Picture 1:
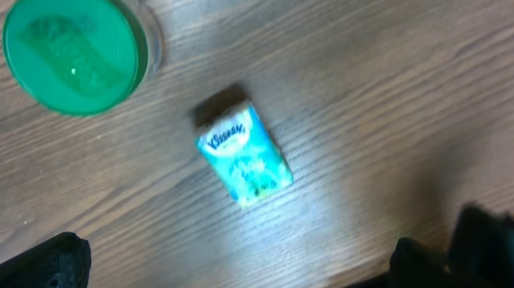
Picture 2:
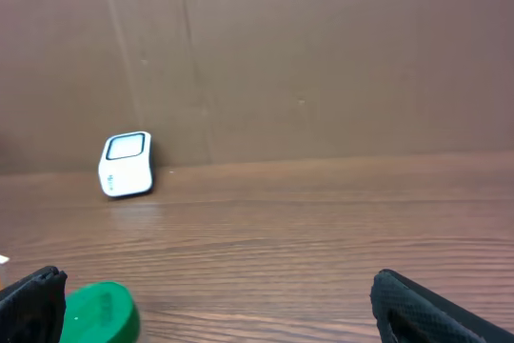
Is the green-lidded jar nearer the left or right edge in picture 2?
left

